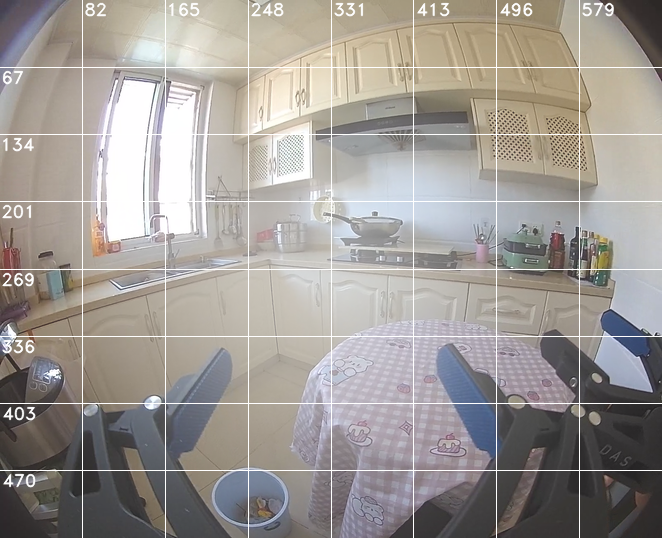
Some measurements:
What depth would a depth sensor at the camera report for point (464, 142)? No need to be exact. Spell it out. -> four feet
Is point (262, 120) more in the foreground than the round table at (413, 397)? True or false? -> false
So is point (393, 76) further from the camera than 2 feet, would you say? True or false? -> true
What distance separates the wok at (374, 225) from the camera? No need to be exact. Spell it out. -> five feet
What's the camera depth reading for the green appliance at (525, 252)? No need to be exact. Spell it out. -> three feet
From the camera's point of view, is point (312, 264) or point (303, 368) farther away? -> point (303, 368)
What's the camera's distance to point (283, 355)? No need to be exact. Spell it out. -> six feet
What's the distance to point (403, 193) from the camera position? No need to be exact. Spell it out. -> six feet
